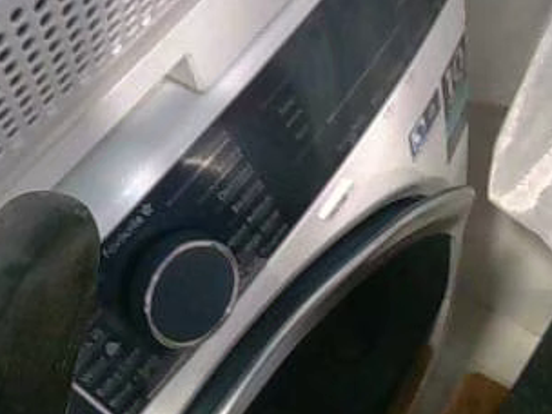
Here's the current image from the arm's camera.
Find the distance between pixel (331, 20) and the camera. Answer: 35.7 cm
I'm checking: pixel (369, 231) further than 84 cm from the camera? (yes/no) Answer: No
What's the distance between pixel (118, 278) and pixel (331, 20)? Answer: 16.1 cm
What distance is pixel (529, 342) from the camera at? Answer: 109.7 cm
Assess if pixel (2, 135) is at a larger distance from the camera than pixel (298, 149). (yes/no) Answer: No
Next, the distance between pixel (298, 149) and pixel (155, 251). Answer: 9.7 cm
